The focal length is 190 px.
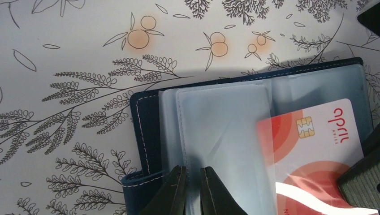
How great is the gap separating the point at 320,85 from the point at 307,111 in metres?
0.03

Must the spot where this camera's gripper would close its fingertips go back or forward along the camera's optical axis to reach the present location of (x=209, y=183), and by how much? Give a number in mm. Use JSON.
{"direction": "back", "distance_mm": 22}

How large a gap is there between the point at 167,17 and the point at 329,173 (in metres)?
0.13

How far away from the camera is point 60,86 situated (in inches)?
3.79

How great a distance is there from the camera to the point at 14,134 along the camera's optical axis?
0.300 ft

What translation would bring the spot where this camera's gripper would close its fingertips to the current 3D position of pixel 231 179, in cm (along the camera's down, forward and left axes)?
(0.4, 0.9, -2.0)

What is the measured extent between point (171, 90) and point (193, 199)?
2.26 inches

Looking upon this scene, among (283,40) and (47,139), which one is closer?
(47,139)

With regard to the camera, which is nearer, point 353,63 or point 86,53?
point 86,53

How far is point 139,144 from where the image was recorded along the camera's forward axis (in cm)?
10.5

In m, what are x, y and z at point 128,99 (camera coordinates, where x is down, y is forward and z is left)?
(-0.004, 0.104, 0.033)

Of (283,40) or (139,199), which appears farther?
(283,40)

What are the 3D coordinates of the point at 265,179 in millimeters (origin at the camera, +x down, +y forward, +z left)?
(41, 110, -42)

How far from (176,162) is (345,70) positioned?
126mm

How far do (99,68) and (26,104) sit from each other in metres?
0.04

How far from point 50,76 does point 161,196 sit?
81 mm

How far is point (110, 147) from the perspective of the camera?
102 mm

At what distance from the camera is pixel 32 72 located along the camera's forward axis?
0.09 m

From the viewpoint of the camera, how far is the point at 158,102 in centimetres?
10.6

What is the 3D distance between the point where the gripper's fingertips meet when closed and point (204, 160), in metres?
0.01

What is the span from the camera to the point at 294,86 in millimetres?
118

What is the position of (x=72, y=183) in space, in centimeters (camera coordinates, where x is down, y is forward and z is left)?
(3.9, 9.7, 6.0)

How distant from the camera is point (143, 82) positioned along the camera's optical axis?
106 mm

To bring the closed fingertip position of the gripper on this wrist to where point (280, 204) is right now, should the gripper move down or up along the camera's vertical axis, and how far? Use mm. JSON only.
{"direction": "down", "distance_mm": 22}

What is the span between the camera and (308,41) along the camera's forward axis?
5.27 inches
